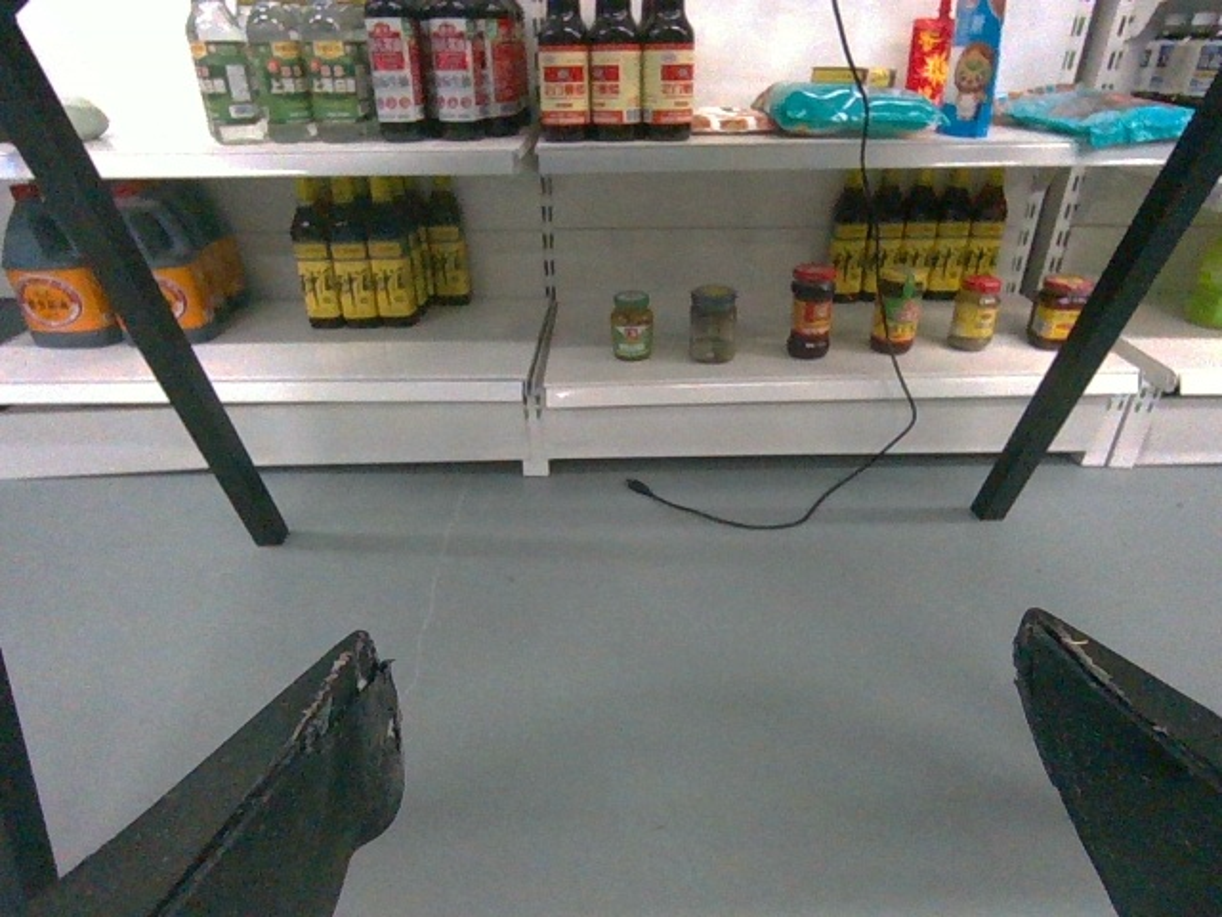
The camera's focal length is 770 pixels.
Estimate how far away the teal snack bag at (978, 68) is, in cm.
99.0
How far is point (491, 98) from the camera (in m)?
1.112
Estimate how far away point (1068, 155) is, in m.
1.023
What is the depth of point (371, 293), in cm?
128.8
